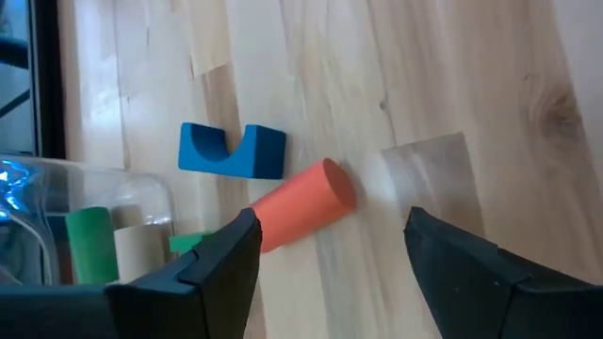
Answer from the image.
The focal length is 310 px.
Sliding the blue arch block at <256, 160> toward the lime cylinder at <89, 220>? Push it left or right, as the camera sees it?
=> left
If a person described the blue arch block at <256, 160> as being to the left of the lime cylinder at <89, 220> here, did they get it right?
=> no
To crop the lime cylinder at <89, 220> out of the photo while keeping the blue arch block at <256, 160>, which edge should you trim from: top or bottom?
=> bottom
